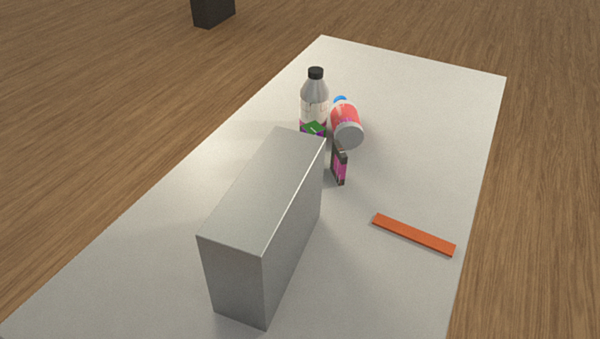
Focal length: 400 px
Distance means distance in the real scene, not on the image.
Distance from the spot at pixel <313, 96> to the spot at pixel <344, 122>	7.8 centimetres
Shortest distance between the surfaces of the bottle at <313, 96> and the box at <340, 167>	9.6 centimetres
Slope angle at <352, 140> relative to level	90 deg
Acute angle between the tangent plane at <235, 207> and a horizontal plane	0 deg
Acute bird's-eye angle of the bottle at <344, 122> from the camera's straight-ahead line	5 deg
